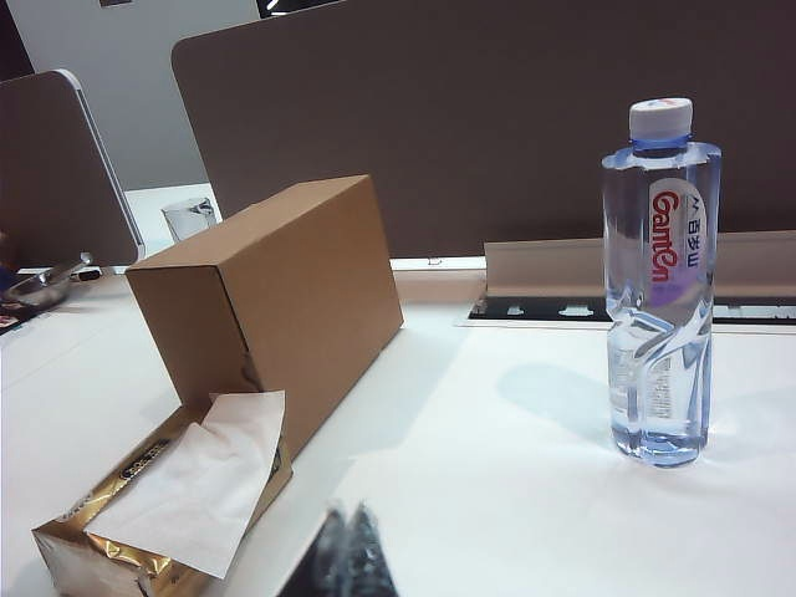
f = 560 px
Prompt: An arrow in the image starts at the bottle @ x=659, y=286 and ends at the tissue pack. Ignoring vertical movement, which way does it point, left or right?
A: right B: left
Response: B

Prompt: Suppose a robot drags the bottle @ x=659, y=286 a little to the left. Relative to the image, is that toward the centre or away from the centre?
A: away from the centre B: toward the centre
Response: B

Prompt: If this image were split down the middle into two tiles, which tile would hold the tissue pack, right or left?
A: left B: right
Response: A

